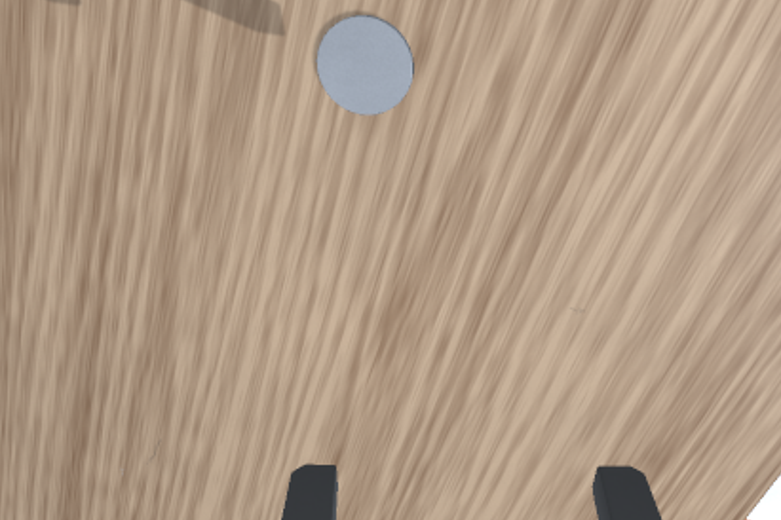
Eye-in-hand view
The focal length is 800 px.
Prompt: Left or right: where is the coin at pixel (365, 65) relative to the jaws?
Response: left

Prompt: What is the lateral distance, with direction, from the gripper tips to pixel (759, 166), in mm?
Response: Around 75 mm right.

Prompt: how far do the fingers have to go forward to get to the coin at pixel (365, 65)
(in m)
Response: Something like 0.111 m.

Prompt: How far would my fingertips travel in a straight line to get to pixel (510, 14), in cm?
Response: I'd put it at 11.2 cm.

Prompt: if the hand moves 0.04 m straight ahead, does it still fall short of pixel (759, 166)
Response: Yes.

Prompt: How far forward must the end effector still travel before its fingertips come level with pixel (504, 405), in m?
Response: 0.085 m ahead.

